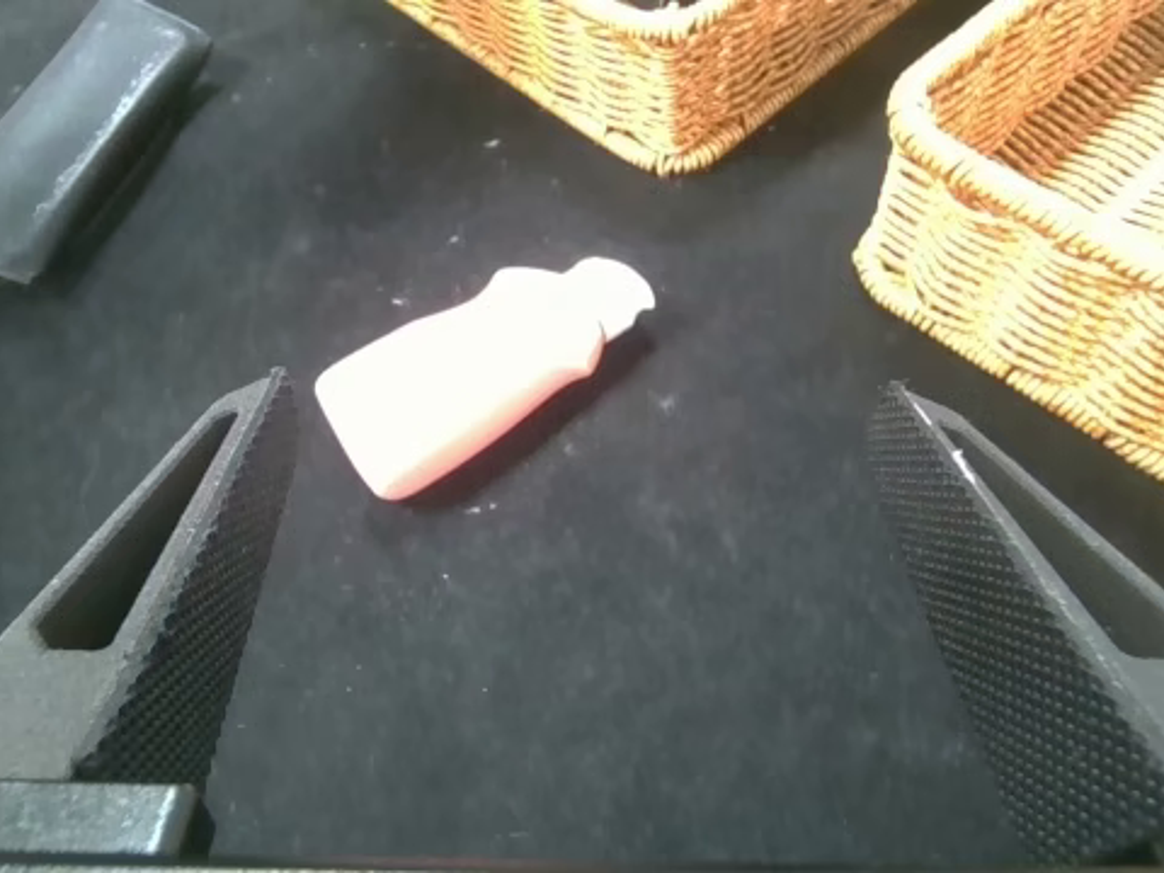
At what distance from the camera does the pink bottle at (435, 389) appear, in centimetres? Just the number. 25.6
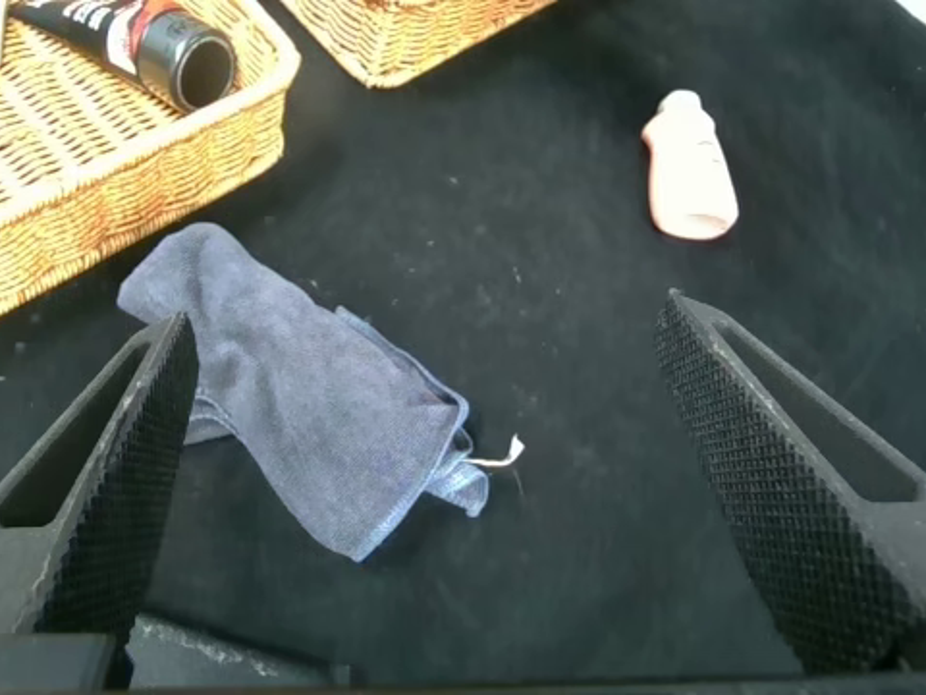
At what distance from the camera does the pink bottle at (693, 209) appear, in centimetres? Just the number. 39.5
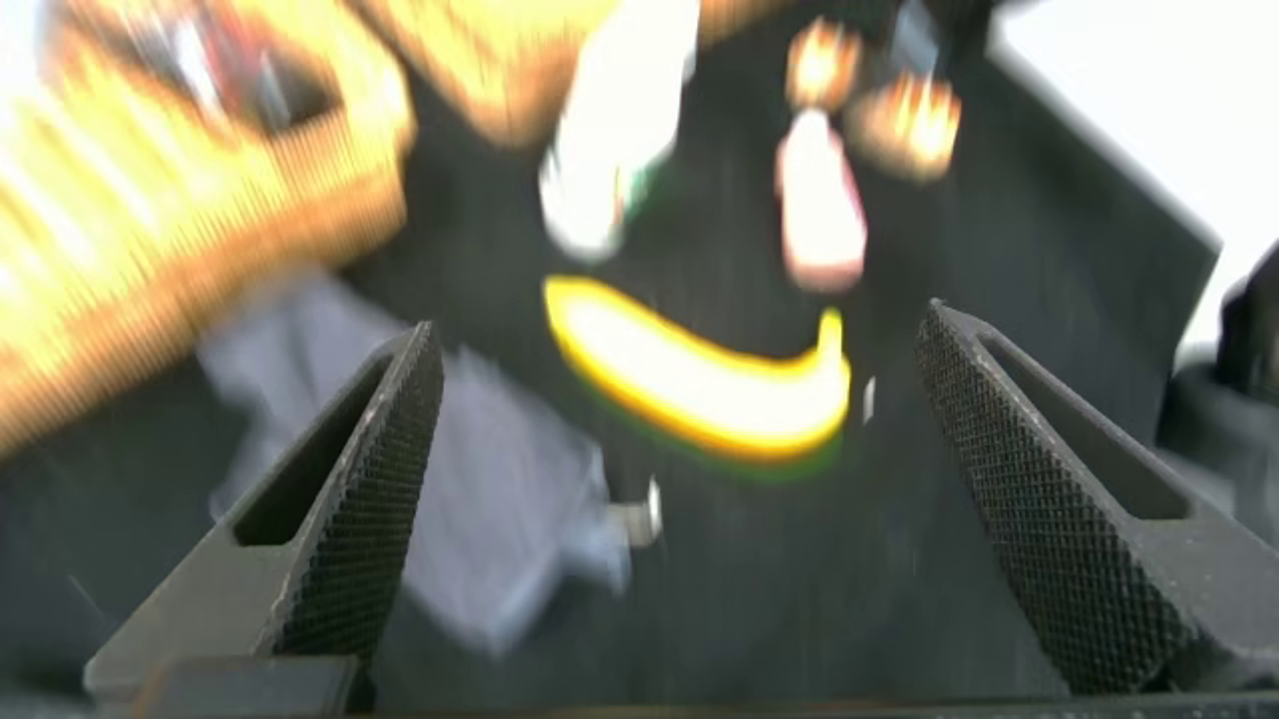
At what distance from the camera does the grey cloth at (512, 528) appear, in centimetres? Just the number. 24.7
